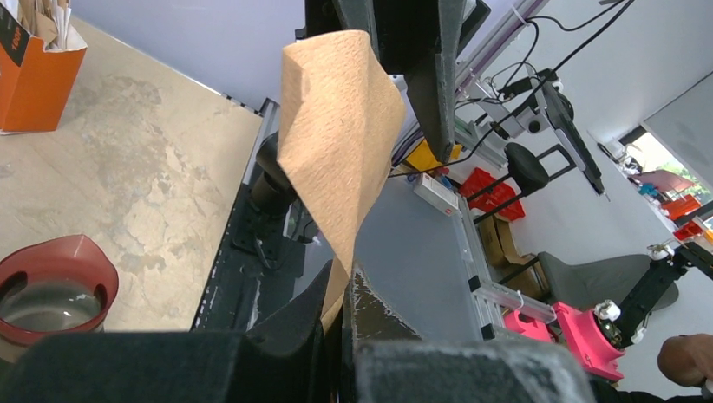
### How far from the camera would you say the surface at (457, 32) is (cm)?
15.9 centimetres

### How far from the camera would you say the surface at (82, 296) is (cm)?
31.4 centimetres

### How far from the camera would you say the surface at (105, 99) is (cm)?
55.6 centimetres

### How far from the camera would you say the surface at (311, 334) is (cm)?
7.5 centimetres

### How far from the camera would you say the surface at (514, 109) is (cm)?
75.1 centimetres

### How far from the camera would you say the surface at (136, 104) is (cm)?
58.3 centimetres

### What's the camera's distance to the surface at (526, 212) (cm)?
289.8 centimetres

